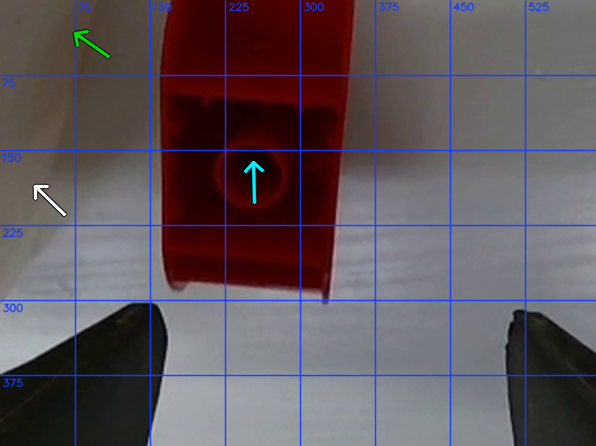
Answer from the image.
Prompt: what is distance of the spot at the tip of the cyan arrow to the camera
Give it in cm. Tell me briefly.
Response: Maybe 14.6 cm.

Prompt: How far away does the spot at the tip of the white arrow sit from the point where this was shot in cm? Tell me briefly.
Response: Around 17.7 cm.

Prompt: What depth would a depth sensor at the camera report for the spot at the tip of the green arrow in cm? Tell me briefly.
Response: Around 16.0 cm.

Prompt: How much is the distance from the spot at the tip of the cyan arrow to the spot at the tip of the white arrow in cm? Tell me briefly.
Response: I get 5.8 cm.

